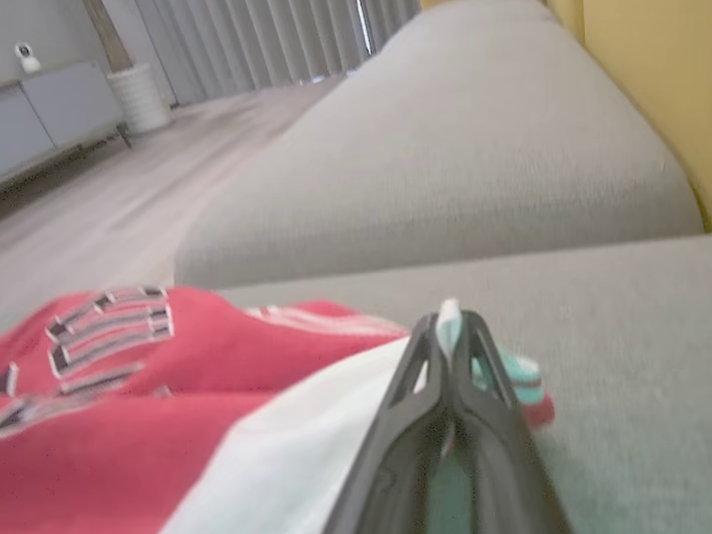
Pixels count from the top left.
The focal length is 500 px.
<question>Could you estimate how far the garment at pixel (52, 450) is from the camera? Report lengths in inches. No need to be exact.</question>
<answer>8</answer>
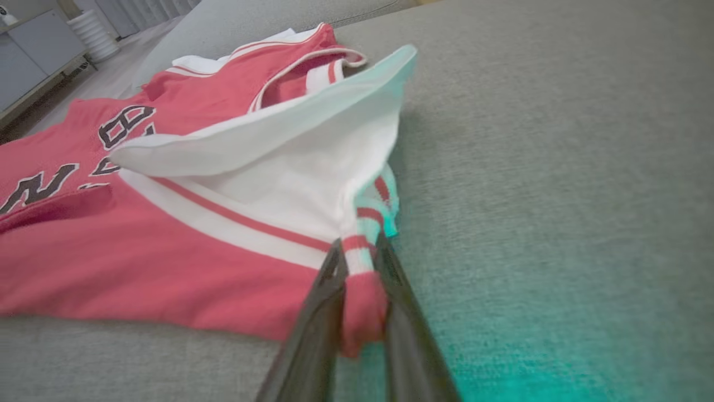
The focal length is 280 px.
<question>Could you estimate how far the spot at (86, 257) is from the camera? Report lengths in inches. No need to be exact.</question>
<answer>5</answer>
